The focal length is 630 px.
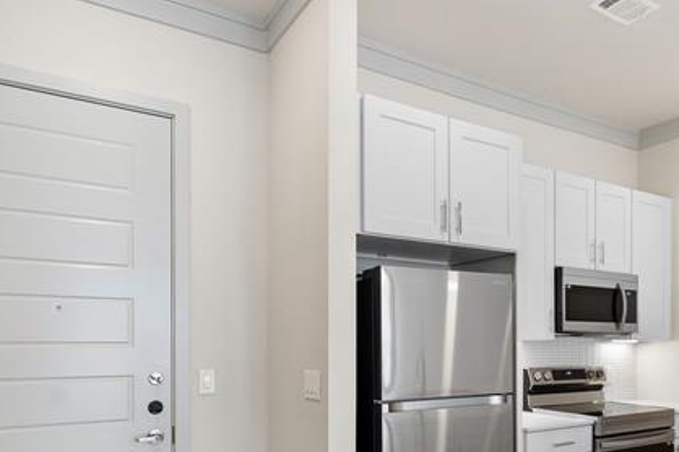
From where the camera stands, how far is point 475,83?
4.02 metres

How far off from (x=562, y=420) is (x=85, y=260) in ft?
7.90

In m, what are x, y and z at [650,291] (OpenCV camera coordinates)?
(2.17, 0.45, 4.06)

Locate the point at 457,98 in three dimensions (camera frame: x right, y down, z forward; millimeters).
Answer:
(754, -738, 3971)

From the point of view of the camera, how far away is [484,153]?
326 cm

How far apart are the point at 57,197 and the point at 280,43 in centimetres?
122

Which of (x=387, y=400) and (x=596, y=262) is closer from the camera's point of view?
(x=387, y=400)

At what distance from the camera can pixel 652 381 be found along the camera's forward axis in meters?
4.22

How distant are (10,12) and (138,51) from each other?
1.54 ft

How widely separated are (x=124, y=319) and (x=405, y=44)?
80.6 inches

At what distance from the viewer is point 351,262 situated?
2659mm

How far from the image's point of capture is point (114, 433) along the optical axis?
2831mm

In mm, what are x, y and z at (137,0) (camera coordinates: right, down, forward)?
(-831, -935, 3232)

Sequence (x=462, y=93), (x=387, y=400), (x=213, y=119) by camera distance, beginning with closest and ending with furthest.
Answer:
(x=387, y=400), (x=213, y=119), (x=462, y=93)

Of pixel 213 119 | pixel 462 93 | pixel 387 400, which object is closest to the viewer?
pixel 387 400

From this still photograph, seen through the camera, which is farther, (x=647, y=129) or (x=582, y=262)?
(x=647, y=129)

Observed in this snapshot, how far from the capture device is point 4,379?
2714 mm

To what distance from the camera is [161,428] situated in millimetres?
2907

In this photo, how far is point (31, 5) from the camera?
3066 millimetres

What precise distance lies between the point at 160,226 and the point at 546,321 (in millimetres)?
2178

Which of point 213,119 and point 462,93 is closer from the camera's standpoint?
point 213,119

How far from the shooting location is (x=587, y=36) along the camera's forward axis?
3386mm

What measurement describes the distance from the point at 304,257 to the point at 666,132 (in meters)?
3.11
